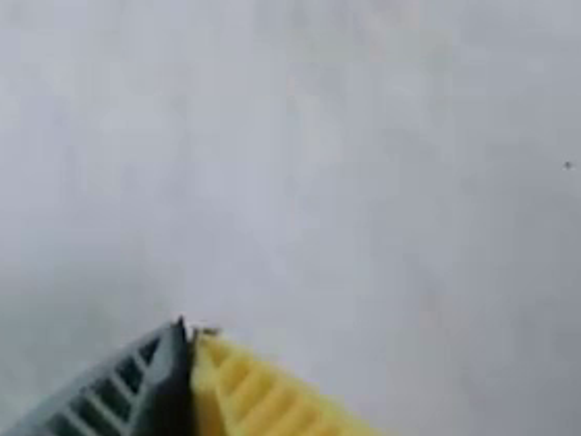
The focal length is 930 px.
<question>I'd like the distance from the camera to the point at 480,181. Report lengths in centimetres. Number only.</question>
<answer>14.8</answer>
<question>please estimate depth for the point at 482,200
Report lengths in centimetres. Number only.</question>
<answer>14.8</answer>
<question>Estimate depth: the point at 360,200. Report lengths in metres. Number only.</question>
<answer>0.148</answer>
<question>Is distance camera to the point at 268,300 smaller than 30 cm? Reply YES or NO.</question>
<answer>YES</answer>
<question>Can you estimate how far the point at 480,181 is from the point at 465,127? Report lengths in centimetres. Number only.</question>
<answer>0.9</answer>
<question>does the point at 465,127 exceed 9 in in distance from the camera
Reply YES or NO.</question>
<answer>NO</answer>
